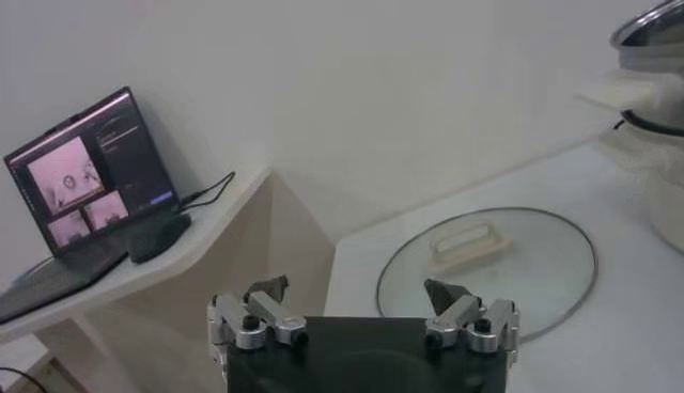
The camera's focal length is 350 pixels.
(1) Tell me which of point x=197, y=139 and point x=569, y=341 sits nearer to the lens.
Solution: Point x=569, y=341
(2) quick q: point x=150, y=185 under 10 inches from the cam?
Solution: No
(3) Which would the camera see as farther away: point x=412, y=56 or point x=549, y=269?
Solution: Point x=412, y=56
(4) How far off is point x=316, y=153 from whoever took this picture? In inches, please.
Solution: 26.7 inches
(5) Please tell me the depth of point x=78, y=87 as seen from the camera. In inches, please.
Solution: 26.2 inches
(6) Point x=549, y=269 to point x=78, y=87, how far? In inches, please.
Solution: 33.3 inches
